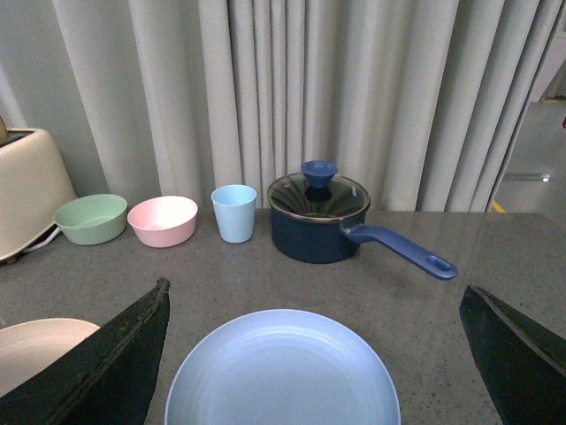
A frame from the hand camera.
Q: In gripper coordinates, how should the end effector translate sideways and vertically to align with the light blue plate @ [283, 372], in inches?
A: left: 0.3in and down: 10.7in
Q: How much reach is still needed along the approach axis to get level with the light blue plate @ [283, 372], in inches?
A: ~6.8in
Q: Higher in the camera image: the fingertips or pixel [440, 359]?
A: the fingertips
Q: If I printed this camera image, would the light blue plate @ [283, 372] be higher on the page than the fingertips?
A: no
